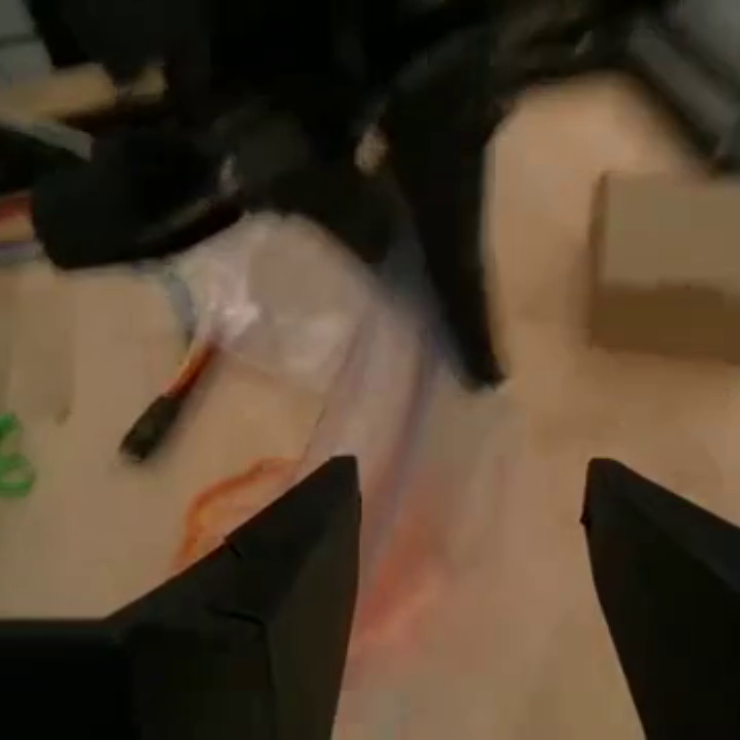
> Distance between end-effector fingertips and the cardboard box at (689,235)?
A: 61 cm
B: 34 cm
B: 34 cm
